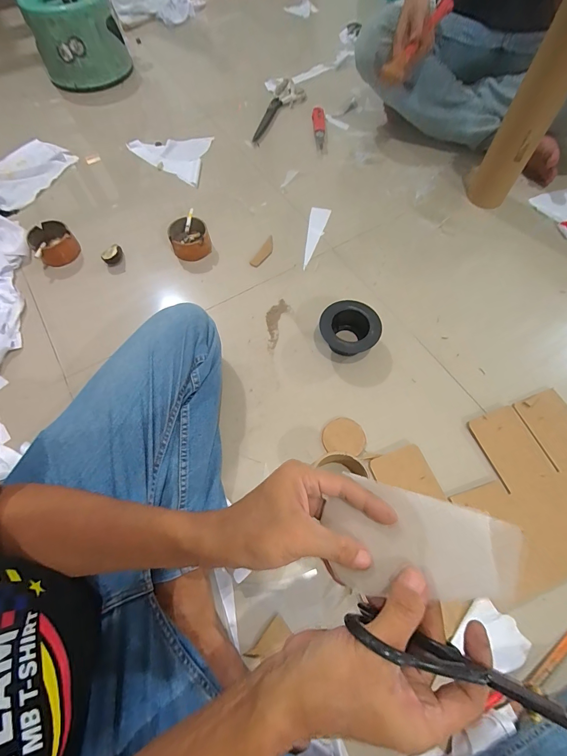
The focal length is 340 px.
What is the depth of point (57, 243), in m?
0.704
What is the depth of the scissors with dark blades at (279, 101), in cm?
96.0
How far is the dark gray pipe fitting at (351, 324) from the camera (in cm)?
62.5
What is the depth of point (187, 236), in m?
0.708
